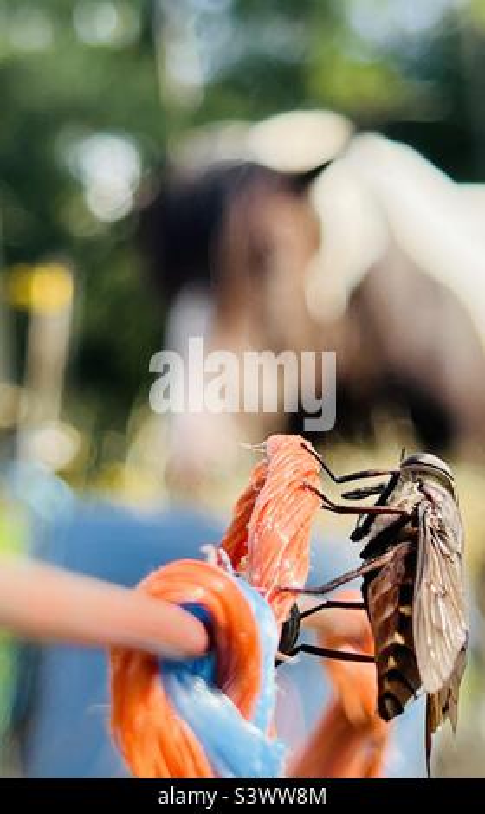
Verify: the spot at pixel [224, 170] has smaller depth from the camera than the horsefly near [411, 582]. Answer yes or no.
no
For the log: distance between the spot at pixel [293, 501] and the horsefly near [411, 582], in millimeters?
11 millimeters
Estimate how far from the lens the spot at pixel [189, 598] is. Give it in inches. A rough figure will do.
6 inches
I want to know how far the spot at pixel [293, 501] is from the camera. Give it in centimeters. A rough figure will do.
15 centimeters
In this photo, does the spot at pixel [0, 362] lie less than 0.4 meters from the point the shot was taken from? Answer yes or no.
yes
